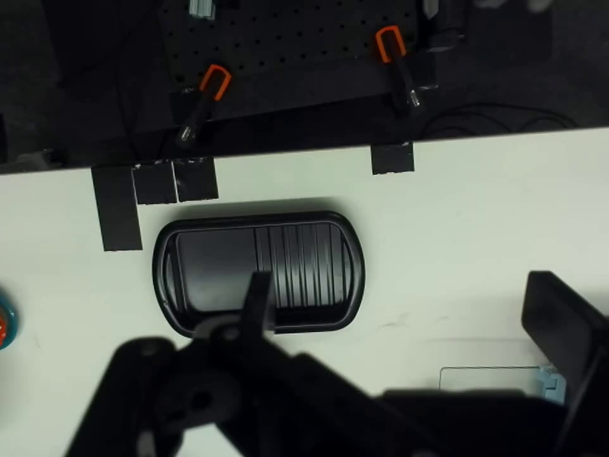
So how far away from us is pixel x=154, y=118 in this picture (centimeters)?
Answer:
55.2cm
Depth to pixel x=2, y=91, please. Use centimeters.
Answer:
137.1cm
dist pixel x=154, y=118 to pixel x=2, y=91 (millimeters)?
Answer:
1117mm
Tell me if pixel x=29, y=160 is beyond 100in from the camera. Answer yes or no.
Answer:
No
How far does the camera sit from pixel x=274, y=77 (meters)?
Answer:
0.532m
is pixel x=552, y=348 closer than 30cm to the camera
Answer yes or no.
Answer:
Yes
